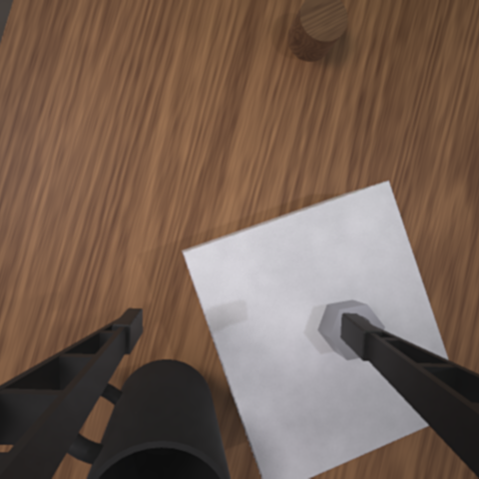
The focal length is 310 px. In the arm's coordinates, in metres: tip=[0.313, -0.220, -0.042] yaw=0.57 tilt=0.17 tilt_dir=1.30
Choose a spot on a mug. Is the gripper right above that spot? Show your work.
Mug: pixel (156, 420)
Where the gripper would land: (223, 301)
Error right in the image ≈ -0.040 m
Error up in the image ≈ -0.059 m
Image right, in the arm's axes = (cos(yaw), sin(yaw)) = (cos(0.57), sin(0.57)) = (0.842, 0.540)
Image up, in the arm's axes = (-sin(yaw), cos(yaw)) = (-0.540, 0.842)
Move = error right * image right + error up * image up = -0.040 * (0.842, 0.540) + (-0.059) * (-0.540, 0.842) = (-0.002, -0.071) m
Goal = tip + move = (0.313, -0.220) + (-0.002, -0.071) = (0.311, -0.291) m
Distance to move = sqrt((-0.002)^2 + (-0.071)^2) = 0.071 m
Lined up (within 0.02 m)? 0.071 >= 0.02, so no
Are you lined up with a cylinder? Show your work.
Cylinder: pixel (316, 28)
Where the gripper would land: (223, 301)
Error right in the image ≈ 0.076 m
Error up in the image ≈ 0.207 m
Image right, in the arm's axes = (cos(yaw), sin(yaw)) = (cos(0.57), sin(0.57)) = (0.842, 0.540)
Image up, in the arm's axes = (-sin(yaw), cos(yaw)) = (-0.540, 0.842)
Move = error right * image right + error up * image up = 0.076 * (0.842, 0.540) + 0.207 * (-0.540, 0.842) = (-0.048, 0.215) m
Goal = tip + move = (0.313, -0.220) + (-0.048, 0.215) = (0.265, -0.005) m
Distance to move = sqrt((-0.048)^2 + 0.215^2) = 0.220 m
Lined up (within 0.02 m)? 0.220 >= 0.02, so no
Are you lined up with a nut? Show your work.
Nut: pixel (333, 324)
Where the gripper would land: (223, 301)
Error right in the image ≈ 0.067 m
Error up in the image ≈ -0.012 m
Image right, in the arm's axes = (cos(yaw), sin(yaw)) = (cos(0.57), sin(0.57)) = (0.842, 0.540)
Image up, in the arm's axes = (-sin(yaw), cos(yaw)) = (-0.540, 0.842)
Move = error right * image right + error up * image up = 0.067 * (0.842, 0.540) + (-0.012) * (-0.540, 0.842) = (0.063, 0.026) m
Goal = tip + move = (0.313, -0.220) + (0.063, 0.026) = (0.376, -0.194) m
Distance to move = sqrt(0.063^2 + 0.026^2) = 0.068 m
Lined up (within 0.02 m)? 0.068 >= 0.02, so no
